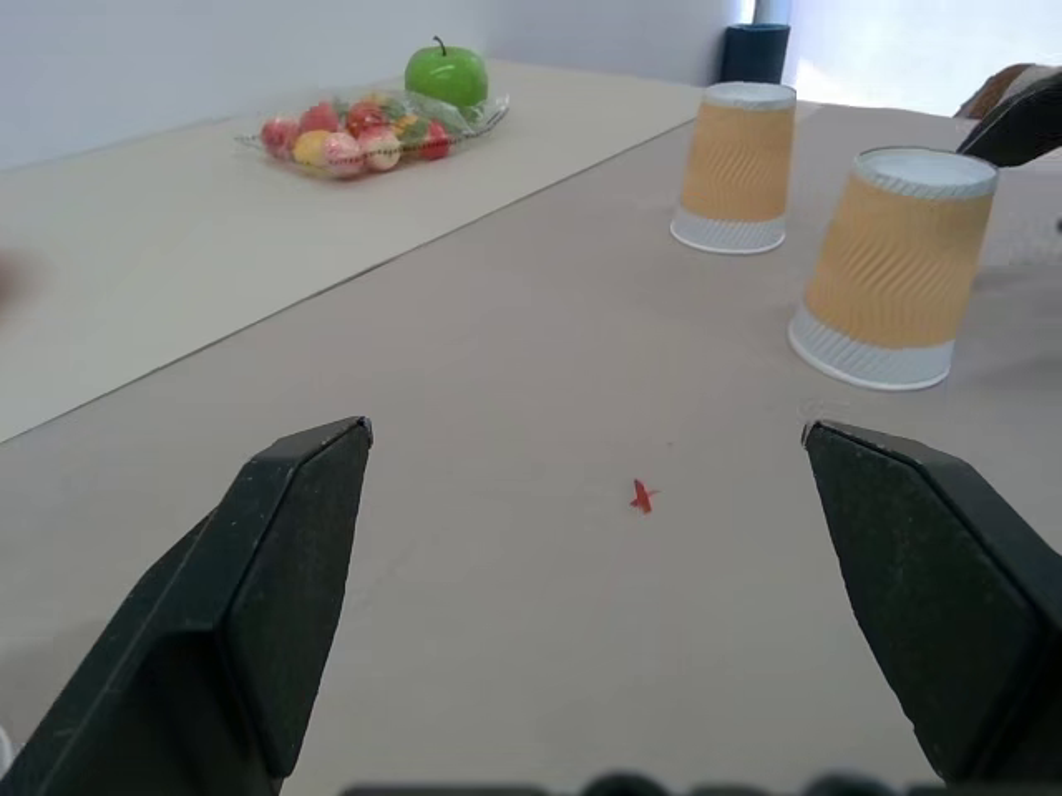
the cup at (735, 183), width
0.060 metres
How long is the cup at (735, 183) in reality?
0.101 metres
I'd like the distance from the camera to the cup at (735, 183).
0.387 metres
